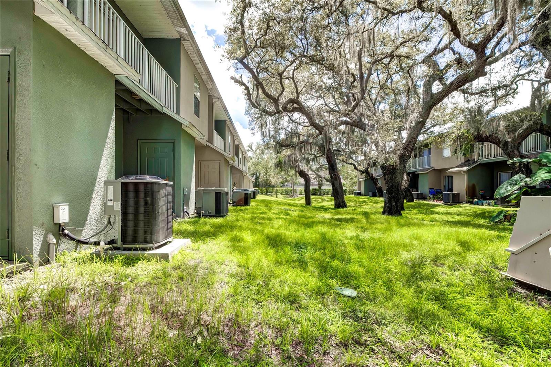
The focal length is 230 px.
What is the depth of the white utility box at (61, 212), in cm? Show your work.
Edge pixels: (61, 203), (61, 223)
Actual span ≈ 29.3 cm
Span in pixels = 223 - 203 = 20 px
Distance from the camera = focal length * actual span / span in pixels = 230 * 29.3 / 20 = 336.9 cm
